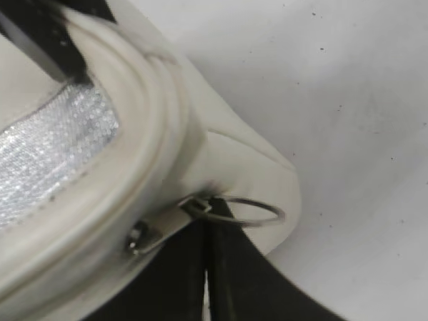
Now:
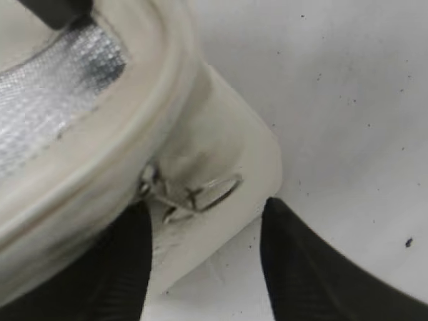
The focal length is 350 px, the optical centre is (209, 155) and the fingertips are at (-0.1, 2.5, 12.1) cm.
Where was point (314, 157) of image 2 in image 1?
[334, 188]
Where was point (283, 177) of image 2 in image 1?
[302, 209]
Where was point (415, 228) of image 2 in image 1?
out of view
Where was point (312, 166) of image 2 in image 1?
[333, 197]
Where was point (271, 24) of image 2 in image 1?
[289, 56]
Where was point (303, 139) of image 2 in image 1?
[323, 168]
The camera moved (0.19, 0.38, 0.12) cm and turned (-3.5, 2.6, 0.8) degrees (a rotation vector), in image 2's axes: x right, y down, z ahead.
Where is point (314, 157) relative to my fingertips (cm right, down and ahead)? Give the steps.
Same point in image 1: (334, 188)
Lens distortion: small
Without the rotation = (334, 188) rotated by (3.5, -2.6, -0.8) degrees = (316, 165)
Disparity in y = 165 - 157 = 8 px, too small to triangulate
Depth ≈ 16.6 cm
Right of the camera = (x - centre x) * depth / focal length = (314 - 209) * 16.6 / 350 = 5.0 cm
Down from the camera = (y - centre y) * depth / focal length = (157 - 155) * 16.6 / 350 = 0.1 cm
From the fingertips = (right, down, depth) - fingertips = (5.0, 0.1, 16.6) - (-0.1, 2.5, 12.1) = (5.1, -2.4, 4.5) cm
Between the fingers? no
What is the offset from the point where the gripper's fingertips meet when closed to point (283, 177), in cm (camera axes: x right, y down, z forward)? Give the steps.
Same point in image 1: (302, 209)
Lens distortion: small
Without the rotation = (302, 209) rotated by (3.5, -2.6, -0.8) degrees = (285, 186)
Disparity in y = 186 - 177 = 9 px, too small to triangulate
Depth ≈ 16.9 cm
Right of the camera = (x - centre x) * depth / focal length = (283 - 209) * 16.9 / 350 = 3.6 cm
Down from the camera = (y - centre y) * depth / focal length = (177 - 155) * 16.9 / 350 = 1.1 cm
From the fingertips = (right, down, depth) - fingertips = (3.6, 1.1, 16.9) - (-0.1, 2.5, 12.1) = (3.7, -1.4, 4.8) cm
Between the fingers? no
